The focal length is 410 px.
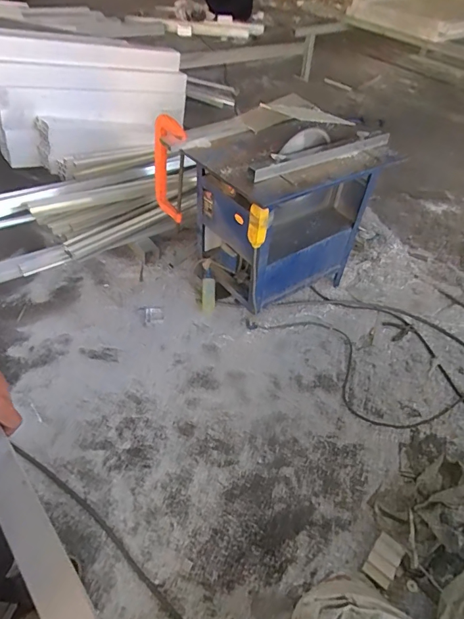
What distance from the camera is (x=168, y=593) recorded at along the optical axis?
104.6 centimetres

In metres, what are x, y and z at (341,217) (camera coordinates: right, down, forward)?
(0.423, -0.357, 1.598)

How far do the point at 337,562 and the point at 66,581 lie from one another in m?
0.914

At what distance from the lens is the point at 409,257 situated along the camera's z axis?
190.8 cm

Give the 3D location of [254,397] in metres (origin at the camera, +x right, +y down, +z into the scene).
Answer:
(0.078, 0.301, 1.416)

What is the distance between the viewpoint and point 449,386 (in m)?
1.505

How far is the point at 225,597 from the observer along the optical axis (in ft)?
3.440

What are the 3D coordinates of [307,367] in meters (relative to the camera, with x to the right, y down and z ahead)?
(0.278, 0.215, 1.530)

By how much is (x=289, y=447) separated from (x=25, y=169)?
1.847 meters

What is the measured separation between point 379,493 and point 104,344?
3.462 feet

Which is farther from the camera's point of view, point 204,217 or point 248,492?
point 204,217

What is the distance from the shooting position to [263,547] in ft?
3.708

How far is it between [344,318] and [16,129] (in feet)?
5.652

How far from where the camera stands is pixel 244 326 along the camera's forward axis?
161.3 centimetres

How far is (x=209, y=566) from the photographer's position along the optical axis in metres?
1.094

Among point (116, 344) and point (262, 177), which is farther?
point (116, 344)

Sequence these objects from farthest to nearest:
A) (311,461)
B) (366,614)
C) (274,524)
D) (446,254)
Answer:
(446,254) → (311,461) → (274,524) → (366,614)

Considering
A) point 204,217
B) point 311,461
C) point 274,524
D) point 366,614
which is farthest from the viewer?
point 204,217

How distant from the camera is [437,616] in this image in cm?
103.4

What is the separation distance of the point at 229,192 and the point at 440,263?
1.101 meters

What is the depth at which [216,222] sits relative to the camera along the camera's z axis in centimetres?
150.4

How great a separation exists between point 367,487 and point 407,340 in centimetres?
62.2

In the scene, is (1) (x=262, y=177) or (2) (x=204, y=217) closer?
(1) (x=262, y=177)
